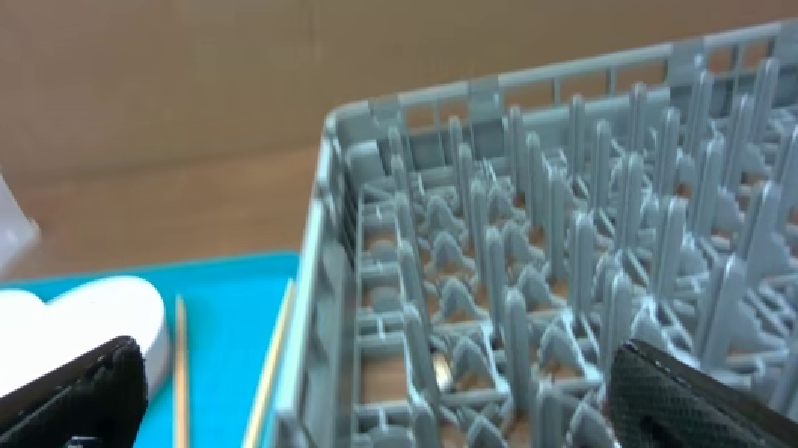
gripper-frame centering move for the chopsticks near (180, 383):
5.6 inches to the left / 8.0 inches down
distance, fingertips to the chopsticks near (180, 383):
12.2 inches
